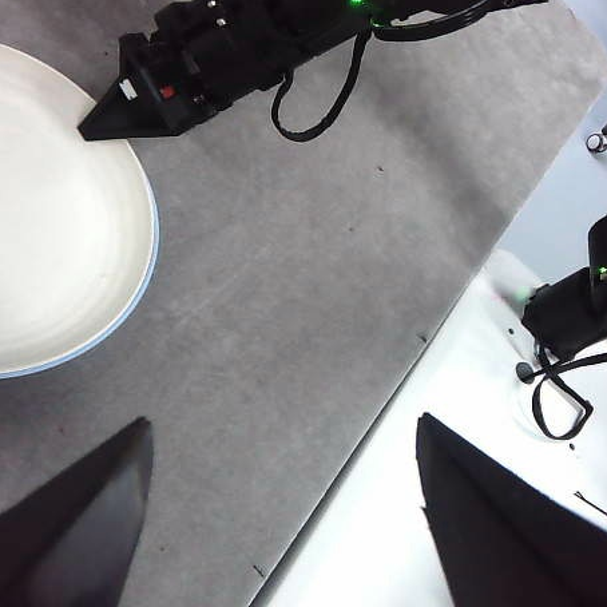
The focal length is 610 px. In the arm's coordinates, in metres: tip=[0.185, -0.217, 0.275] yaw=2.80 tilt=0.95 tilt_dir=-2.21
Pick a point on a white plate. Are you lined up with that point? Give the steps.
White plate: at (4, 231)
Going straight down, the gripper lands at: (110, 568)
Offset right in the picture ≈ -0.088 m
Offset up in the picture ≈ 0.165 m
Picture right, in the arm's axes = (cos(yaw), sin(yaw)) = (cos(2.80), sin(2.80)) = (-0.942, 0.335)
Picture up, in the arm's axes = (-sin(yaw), cos(yaw)) = (-0.335, -0.942)
Move = offset right · picture right + offset up · picture up = -0.088 · (-0.942, 0.335) + 0.165 · (-0.335, -0.942) = (0.028, -0.185) m
New position = tip + move = (0.185, -0.217) + (0.028, -0.185) = (0.213, -0.402) m
Length of the move = √(0.028² + (-0.185)²) = 0.187 m
Lined up (within 0.02 m)? 0.187 ≥ 0.02, so no
